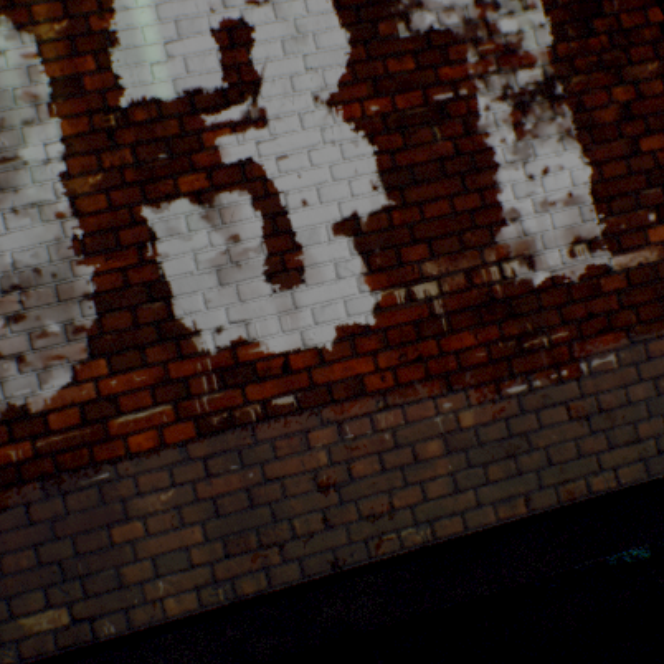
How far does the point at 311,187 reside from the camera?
8.08ft

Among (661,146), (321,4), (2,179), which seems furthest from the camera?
(661,146)

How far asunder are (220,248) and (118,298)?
51 cm

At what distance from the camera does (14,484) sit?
2.32m

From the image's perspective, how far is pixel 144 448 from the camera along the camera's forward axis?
2.39 metres

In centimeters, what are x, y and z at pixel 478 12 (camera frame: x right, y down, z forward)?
(73, -160, 255)

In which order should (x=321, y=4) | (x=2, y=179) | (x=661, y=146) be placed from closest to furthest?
(x=2, y=179) → (x=321, y=4) → (x=661, y=146)

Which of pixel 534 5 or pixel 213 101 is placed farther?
pixel 534 5

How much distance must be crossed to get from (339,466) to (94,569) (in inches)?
45.7

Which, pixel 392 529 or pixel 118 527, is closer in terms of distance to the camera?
pixel 118 527

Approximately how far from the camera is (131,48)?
234 centimetres

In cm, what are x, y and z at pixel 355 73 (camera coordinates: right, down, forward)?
(11, -126, 248)

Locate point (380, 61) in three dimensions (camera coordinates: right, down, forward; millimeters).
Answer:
(236, -1321, 2496)

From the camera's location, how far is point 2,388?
7.56ft

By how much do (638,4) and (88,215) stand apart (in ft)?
9.68

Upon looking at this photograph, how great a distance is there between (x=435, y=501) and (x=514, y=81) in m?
2.08

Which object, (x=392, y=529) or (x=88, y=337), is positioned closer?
(x=88, y=337)

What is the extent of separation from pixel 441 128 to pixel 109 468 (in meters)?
2.22

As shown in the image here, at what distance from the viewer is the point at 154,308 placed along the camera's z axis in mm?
2381

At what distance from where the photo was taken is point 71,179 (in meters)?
2.32

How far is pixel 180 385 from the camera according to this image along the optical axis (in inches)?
94.6

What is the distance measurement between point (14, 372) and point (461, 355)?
204 centimetres

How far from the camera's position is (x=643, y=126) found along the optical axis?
2.68m
